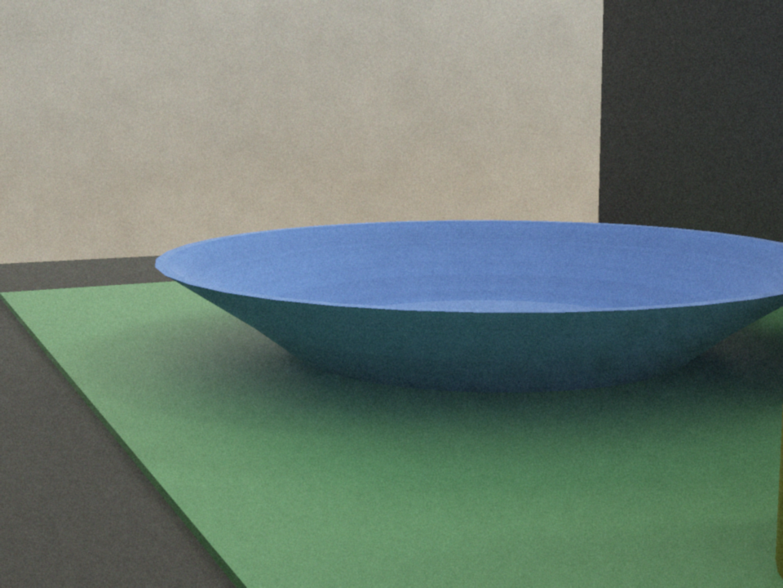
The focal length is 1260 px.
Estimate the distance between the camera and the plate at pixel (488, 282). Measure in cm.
39.1
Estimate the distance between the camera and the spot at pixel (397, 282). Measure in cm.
38.7
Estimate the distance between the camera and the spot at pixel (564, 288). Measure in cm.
38.3
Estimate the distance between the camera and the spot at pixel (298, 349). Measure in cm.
29.6
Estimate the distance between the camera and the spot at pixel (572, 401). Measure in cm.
27.5
